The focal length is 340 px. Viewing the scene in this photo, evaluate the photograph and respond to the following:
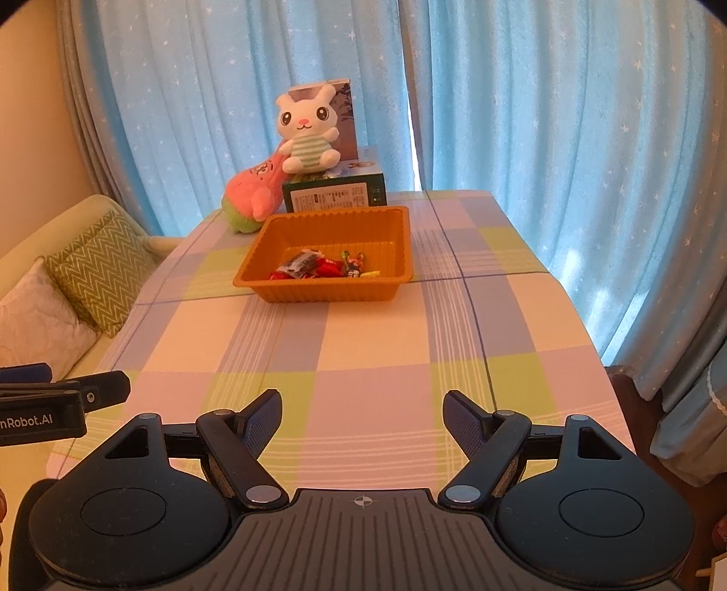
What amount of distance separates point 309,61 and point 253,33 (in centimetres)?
21.2

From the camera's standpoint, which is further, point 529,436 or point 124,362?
point 124,362

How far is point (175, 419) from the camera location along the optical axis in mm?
385

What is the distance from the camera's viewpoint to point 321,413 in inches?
15.11

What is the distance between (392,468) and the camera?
32.3cm

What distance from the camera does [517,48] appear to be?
1.895 ft

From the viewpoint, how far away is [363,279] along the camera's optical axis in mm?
467

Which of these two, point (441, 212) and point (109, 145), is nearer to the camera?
point (441, 212)

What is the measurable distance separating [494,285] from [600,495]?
0.51m

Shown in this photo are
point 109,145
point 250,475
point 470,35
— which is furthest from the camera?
point 109,145

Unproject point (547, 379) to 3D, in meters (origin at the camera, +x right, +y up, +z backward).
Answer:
(0.229, -0.082, -0.378)

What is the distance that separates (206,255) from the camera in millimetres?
697

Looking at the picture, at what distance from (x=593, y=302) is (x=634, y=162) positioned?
48.0cm

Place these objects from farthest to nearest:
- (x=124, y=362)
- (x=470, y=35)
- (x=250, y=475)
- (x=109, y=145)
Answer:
(x=109, y=145), (x=470, y=35), (x=124, y=362), (x=250, y=475)

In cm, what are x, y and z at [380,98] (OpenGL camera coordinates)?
(4.1, 53.3, -72.1)

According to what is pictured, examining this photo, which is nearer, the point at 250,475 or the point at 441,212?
the point at 250,475

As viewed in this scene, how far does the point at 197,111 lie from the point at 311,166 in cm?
68.0

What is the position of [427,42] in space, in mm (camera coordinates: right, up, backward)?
(150, 648, -611)

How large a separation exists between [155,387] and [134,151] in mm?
1233

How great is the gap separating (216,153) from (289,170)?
605mm

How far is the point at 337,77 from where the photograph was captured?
779 millimetres

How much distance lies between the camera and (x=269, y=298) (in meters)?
0.53

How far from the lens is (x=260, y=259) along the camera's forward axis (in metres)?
0.56
